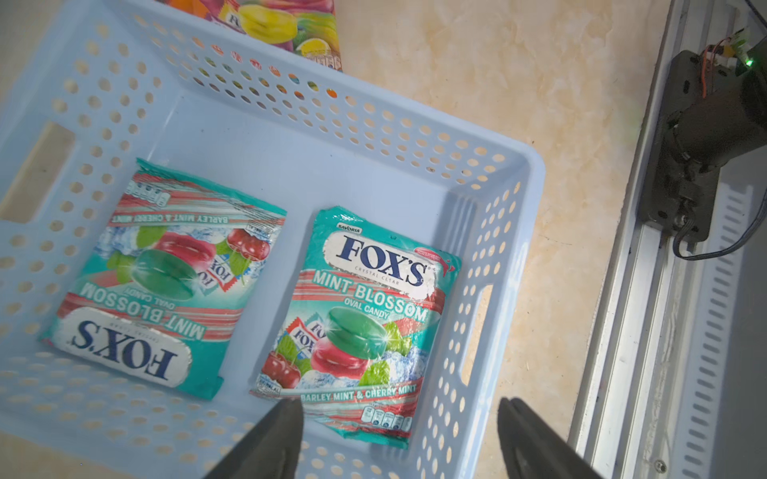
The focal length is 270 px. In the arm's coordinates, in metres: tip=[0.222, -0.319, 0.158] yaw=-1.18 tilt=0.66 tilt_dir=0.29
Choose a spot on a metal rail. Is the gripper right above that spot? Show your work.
Metal rail: at (647, 289)
Where the gripper would land: (381, 351)
Gap right in the picture ≈ 0.266 m
Gap up in the picture ≈ 0.049 m
Picture right, in the arm's axes = (cos(yaw), sin(yaw)) = (cos(-1.18), sin(-1.18)) = (0.381, -0.925)
Picture up, in the arm's axes = (-sin(yaw), cos(yaw)) = (0.925, 0.381)
Move = gap right × picture right + gap up × picture up = 0.266 × (0.381, -0.925) + 0.049 × (0.925, 0.381) = (0.147, -0.227) m
New position = tip + move = (0.222, -0.319) + (0.147, -0.227) = (0.369, -0.546) m
Length of the move = √(0.147² + (-0.227)²) = 0.270 m
Lined up (within 0.02 m)? 0.270 ≥ 0.02, so no
